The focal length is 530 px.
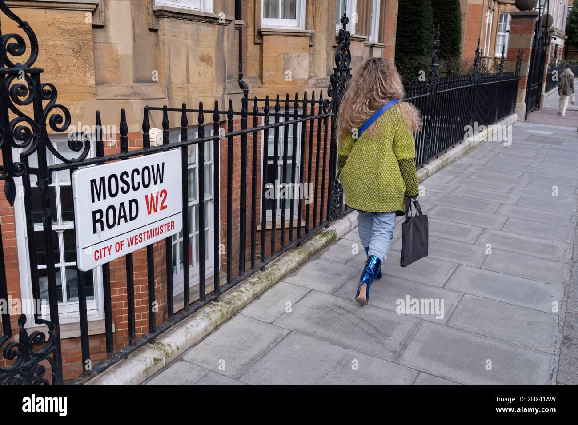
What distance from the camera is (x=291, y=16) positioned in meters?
9.73

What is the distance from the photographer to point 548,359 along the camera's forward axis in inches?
140

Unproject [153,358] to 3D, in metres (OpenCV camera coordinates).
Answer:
(-0.83, 0.89, 3.21)

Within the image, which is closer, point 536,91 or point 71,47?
point 71,47

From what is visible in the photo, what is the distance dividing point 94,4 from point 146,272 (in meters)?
3.20

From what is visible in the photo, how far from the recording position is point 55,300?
2732mm

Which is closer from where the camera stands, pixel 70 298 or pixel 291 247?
pixel 291 247

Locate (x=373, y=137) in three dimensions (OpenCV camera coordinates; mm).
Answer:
(650, -578, 4062)

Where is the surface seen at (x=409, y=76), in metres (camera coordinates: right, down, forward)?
(4.59, -5.17, 20.03)

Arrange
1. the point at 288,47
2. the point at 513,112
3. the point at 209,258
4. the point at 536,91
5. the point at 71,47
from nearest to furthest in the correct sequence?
the point at 71,47 → the point at 209,258 → the point at 288,47 → the point at 513,112 → the point at 536,91

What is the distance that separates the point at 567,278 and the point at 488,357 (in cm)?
194

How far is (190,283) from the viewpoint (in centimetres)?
741

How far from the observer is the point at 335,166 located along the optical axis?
5996 millimetres

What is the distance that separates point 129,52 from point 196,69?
3.48 ft

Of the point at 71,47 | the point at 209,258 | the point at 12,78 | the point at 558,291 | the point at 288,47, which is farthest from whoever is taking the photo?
the point at 288,47

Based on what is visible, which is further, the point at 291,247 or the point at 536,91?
the point at 536,91

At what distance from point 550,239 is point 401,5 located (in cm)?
1692

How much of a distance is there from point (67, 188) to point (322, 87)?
5.60m

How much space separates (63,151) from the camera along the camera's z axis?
606 centimetres

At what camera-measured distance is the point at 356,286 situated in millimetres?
4621

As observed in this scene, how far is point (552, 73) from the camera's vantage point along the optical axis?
1168 inches

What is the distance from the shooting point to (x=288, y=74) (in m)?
9.49

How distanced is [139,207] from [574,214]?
6350 millimetres
